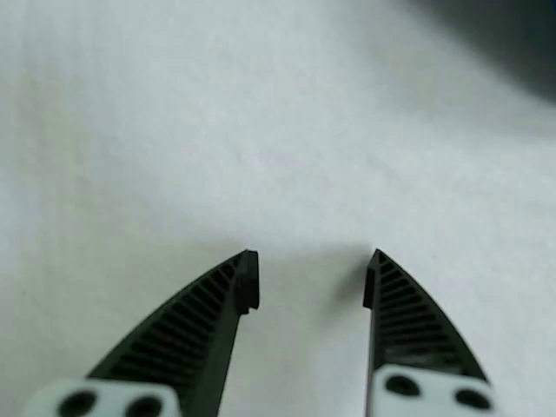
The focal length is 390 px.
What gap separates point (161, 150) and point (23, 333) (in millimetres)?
101

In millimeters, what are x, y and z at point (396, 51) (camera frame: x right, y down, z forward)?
(50, -67, 168)

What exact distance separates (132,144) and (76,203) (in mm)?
36

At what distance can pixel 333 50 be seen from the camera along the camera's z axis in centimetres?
17.0

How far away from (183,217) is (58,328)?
7.4 cm

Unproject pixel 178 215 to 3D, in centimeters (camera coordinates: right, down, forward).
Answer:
(-4.3, 0.3, 17.1)

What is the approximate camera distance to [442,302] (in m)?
0.16

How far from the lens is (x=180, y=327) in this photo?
0.10m

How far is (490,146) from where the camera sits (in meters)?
0.16

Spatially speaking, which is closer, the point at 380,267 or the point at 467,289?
the point at 380,267

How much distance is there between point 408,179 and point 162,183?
10.6cm

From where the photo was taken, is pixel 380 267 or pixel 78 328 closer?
pixel 380 267

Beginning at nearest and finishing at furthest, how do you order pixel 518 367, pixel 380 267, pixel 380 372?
pixel 380 372, pixel 380 267, pixel 518 367

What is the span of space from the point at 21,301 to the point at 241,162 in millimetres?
116

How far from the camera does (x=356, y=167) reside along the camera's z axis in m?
0.17

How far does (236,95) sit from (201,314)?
104 mm

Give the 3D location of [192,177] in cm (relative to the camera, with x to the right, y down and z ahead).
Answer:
(-3.7, -1.4, 17.2)

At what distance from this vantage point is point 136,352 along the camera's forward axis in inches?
3.41

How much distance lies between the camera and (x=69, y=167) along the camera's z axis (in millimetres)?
175

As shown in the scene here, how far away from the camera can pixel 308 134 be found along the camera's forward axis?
16.9 centimetres

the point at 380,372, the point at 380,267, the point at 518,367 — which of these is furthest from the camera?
the point at 518,367

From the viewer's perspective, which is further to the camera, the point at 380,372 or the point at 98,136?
the point at 98,136

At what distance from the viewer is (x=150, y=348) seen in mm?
88
